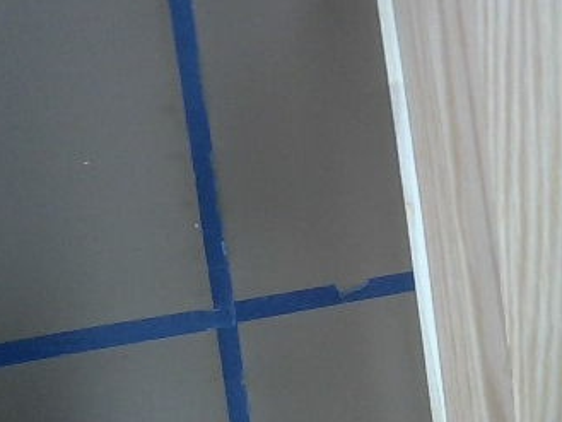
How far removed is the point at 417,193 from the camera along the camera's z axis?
36.3 centimetres

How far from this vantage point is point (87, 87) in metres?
0.33

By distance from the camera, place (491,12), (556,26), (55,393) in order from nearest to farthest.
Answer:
(556,26) < (491,12) < (55,393)

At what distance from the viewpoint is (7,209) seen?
1.075 feet

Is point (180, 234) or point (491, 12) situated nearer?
point (491, 12)

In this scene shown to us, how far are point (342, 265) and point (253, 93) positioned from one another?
0.284 ft

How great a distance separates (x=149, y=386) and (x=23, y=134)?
11.7 cm

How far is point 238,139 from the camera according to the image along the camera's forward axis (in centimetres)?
35.1

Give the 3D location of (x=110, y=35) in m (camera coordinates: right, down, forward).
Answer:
(-0.068, -0.070, 0.335)

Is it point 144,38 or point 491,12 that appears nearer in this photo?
point 491,12

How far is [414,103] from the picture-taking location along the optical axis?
1.154 feet

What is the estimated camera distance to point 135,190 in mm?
341

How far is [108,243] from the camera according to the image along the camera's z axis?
13.34 inches

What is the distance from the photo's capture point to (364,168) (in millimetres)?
367

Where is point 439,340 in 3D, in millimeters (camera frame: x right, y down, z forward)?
(74, 60, 365)

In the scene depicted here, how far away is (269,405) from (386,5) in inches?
7.33

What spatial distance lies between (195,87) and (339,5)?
74 mm

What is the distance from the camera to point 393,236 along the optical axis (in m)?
0.37

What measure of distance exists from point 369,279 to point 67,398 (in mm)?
144

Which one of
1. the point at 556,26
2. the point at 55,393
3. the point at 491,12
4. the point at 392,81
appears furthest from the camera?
the point at 392,81

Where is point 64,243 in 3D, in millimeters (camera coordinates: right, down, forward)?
(-89, 14, 334)

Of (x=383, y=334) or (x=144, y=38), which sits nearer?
(x=144, y=38)
